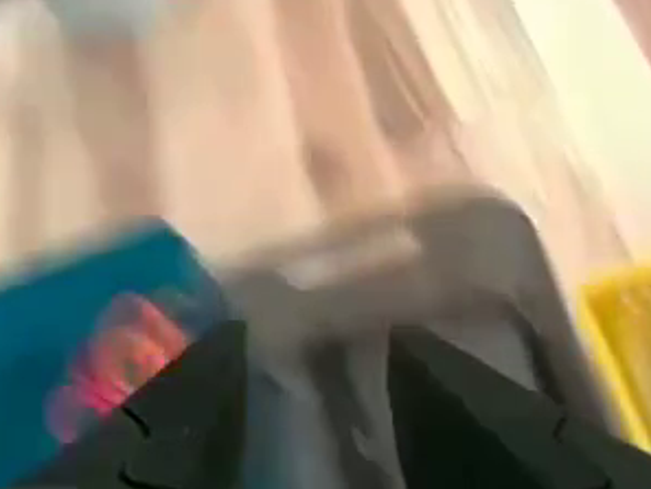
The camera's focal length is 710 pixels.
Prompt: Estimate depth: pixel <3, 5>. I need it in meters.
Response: 0.548 m

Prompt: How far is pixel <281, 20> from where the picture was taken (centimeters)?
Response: 44.5 cm

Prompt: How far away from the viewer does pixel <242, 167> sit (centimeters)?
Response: 40.8 cm

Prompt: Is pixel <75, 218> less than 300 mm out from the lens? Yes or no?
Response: no

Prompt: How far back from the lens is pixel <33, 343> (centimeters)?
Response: 39.8 cm

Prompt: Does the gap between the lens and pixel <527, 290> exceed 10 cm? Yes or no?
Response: yes

